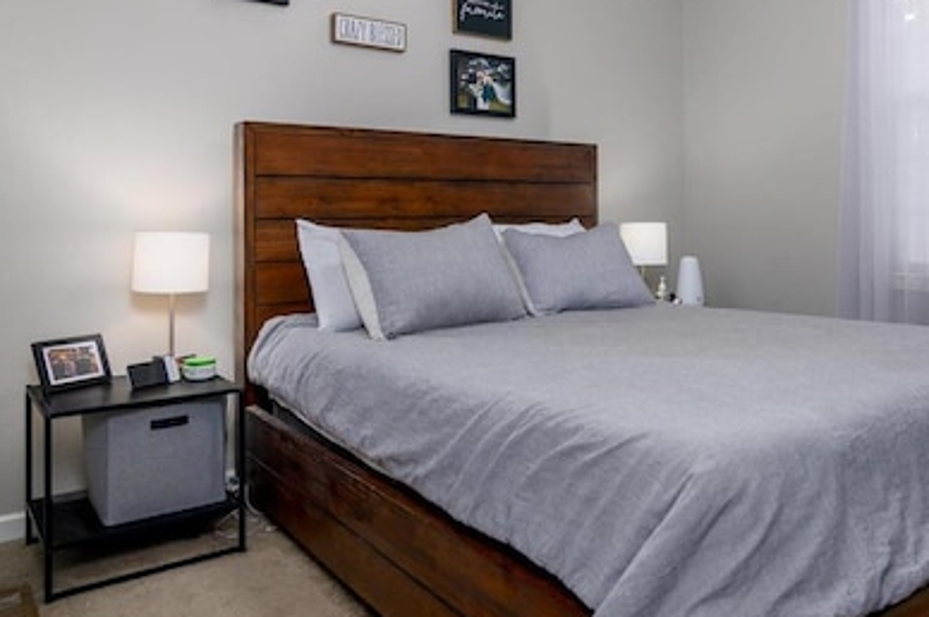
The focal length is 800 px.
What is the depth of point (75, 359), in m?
2.525
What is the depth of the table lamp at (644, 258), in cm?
402.3
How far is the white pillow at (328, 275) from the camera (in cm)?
283.2
